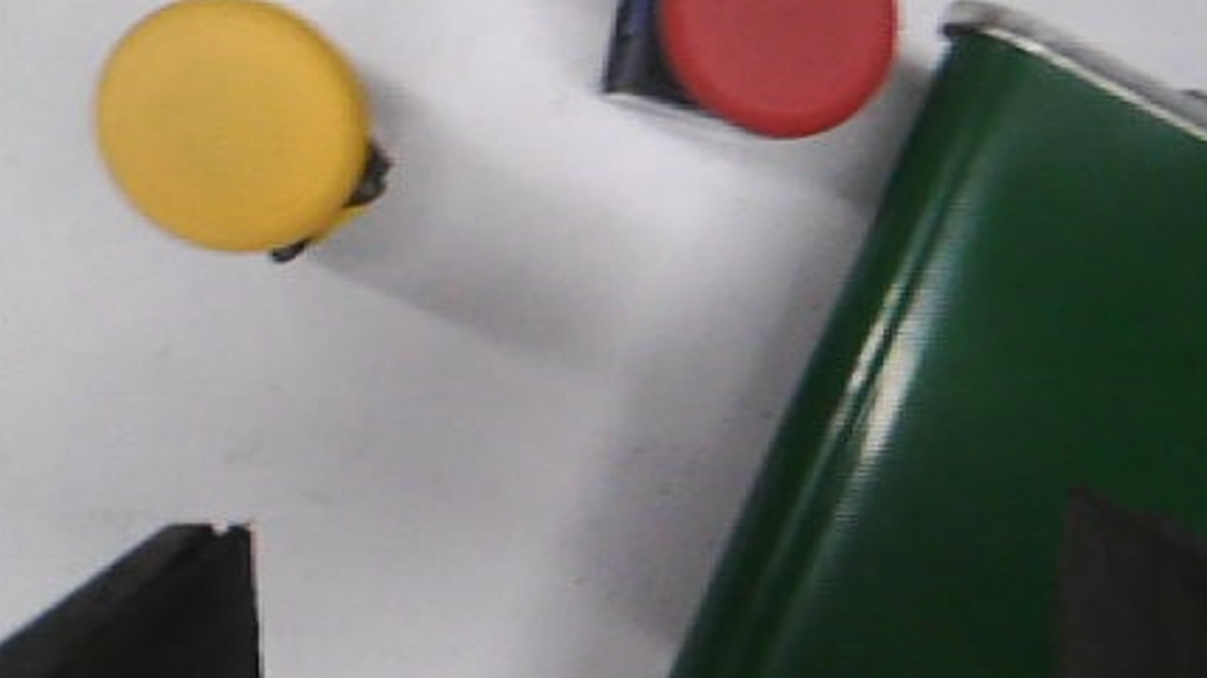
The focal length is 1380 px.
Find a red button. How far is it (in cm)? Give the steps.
Pixel: (777, 21)
Endpoints: (659, 15), (896, 15)
Size in the image = 896 - 659 = 237 px
True size: about 3.7 cm
Distance from the camera = focal length * true size / size in the image = 1380 * 3.7 / 237 = 21.5 cm
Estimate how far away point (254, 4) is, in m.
0.204
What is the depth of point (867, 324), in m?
0.230
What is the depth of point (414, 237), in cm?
28.1
